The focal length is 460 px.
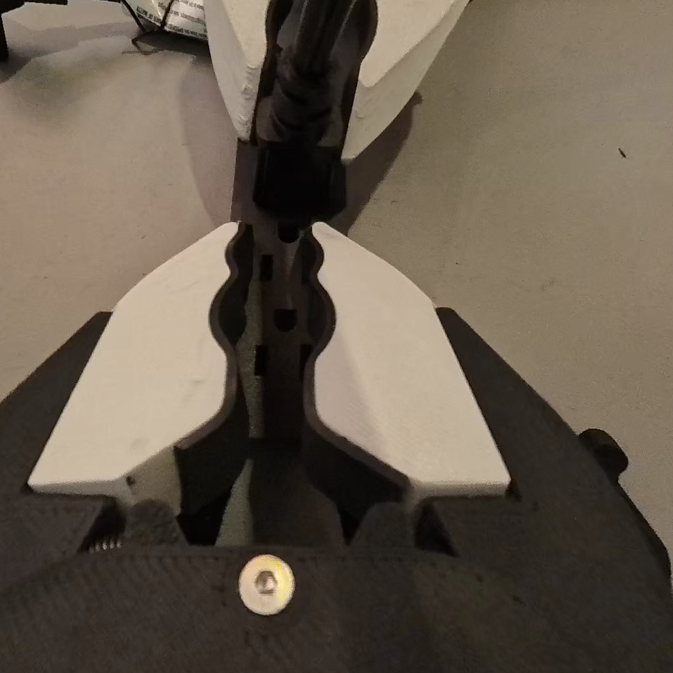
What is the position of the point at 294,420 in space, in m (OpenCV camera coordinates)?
(-0.015, 0.025, 0.154)

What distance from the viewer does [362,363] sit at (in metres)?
0.085

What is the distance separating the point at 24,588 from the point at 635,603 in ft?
0.221

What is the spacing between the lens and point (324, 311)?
9.8 centimetres

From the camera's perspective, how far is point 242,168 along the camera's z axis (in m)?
0.174

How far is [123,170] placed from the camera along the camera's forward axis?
167 millimetres

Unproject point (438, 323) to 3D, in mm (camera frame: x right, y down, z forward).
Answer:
(19, -4, 95)

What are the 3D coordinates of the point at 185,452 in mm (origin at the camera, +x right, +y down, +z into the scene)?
(-23, 16, 69)

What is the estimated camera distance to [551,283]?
0.179 m

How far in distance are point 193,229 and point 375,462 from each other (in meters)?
0.126

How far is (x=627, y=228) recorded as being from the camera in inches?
7.45

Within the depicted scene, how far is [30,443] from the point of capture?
0.067 metres

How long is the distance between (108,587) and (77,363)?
0.041 meters

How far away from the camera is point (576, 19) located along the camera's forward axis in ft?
0.711

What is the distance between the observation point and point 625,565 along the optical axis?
0.065 metres
